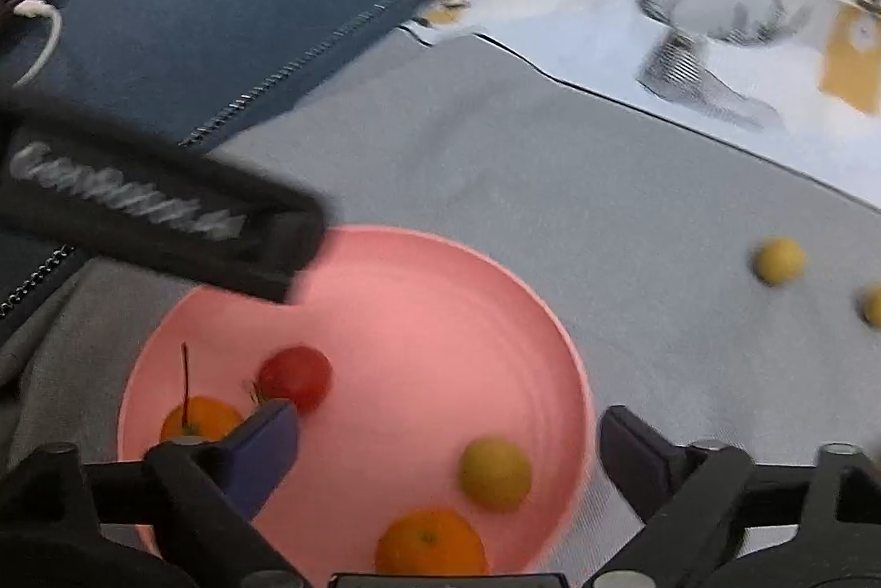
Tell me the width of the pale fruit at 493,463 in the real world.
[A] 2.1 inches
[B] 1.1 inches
B
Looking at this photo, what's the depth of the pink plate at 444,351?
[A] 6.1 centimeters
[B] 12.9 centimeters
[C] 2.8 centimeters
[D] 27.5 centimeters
D
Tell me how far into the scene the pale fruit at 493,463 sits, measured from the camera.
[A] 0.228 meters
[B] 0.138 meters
A
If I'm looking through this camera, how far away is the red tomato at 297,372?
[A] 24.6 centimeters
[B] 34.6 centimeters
A
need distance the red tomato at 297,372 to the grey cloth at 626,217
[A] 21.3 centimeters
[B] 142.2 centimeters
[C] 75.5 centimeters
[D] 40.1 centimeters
A
